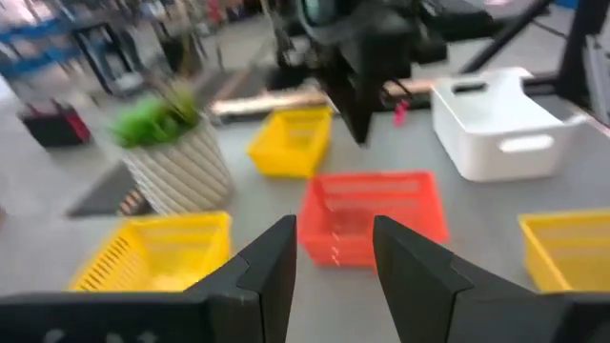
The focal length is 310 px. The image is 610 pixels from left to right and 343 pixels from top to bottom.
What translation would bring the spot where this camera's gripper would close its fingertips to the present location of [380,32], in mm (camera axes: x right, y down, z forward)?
(45, -125, 121)

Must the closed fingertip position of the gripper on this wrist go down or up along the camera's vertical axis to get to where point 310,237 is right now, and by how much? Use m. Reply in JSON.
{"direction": "down", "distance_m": 0.049}

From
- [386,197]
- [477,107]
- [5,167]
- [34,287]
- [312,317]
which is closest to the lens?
[312,317]

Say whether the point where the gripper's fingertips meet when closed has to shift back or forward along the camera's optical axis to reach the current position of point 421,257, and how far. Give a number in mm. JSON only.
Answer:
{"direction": "back", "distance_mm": 37}

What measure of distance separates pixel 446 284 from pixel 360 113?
0.278 metres

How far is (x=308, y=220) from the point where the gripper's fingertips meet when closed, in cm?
26.1

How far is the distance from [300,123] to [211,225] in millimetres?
279

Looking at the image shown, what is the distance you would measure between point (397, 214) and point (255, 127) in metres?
0.401

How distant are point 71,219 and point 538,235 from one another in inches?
94.51

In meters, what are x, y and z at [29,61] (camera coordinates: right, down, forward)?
(-3.266, -1.324, 3.582)

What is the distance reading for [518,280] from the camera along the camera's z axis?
299 millimetres

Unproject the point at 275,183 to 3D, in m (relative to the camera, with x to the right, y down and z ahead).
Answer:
(-0.051, 0.015, 0.500)

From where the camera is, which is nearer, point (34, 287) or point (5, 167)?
point (34, 287)

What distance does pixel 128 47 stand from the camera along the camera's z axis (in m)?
3.355

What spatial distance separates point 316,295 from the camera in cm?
32.6

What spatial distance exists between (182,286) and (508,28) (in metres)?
0.642

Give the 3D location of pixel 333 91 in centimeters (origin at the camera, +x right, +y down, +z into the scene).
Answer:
(2.6, -8.4, 31.5)

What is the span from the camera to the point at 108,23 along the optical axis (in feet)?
10.371

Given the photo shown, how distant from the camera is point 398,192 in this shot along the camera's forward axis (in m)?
0.393

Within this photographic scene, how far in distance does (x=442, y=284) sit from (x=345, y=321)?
26.5 cm

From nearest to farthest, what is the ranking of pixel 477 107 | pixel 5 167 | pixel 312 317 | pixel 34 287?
1. pixel 312 317
2. pixel 477 107
3. pixel 34 287
4. pixel 5 167

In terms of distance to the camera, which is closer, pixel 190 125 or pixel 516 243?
pixel 516 243

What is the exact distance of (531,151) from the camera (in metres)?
0.381

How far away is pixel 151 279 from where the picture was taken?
1.255 feet

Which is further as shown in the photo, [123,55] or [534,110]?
[123,55]

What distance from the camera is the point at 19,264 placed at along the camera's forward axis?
5.547ft

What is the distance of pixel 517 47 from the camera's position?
0.796 m
